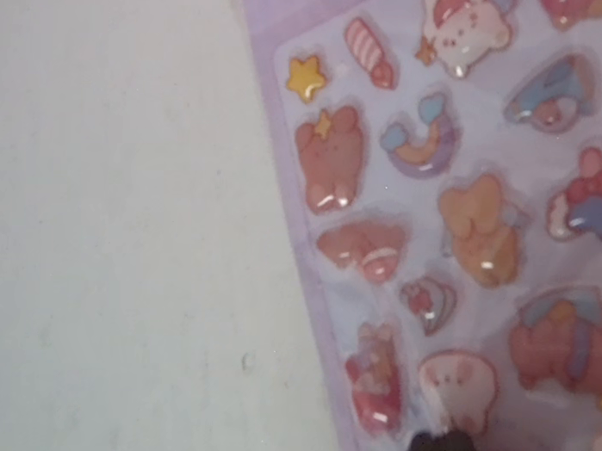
Give me the range from the camera to point x=334, y=344. Answer in a sentence.
Answer:
Point x=334, y=344 lies at roughly 123mm from the camera.
Who is nearer to the camera, point x=213, y=447 or point x=31, y=253? Answer in a sentence.
Answer:
Of point x=213, y=447 and point x=31, y=253, the camera is closer to point x=213, y=447.
What's farther from the viewpoint: point x=264, y=190 or point x=561, y=126? Answer in a sentence.
Answer:
From the camera's viewpoint, the farther of point x=264, y=190 and point x=561, y=126 is point x=264, y=190.
What's the camera's distance to point x=456, y=219? Answer in a sentence.
Answer:
Point x=456, y=219 sits 103mm from the camera.
how far is it point x=334, y=344 to point x=213, y=447
Answer in a sentence.
Answer:
Measured in 3D, the distance from point x=334, y=344 to point x=213, y=447 is 41mm.
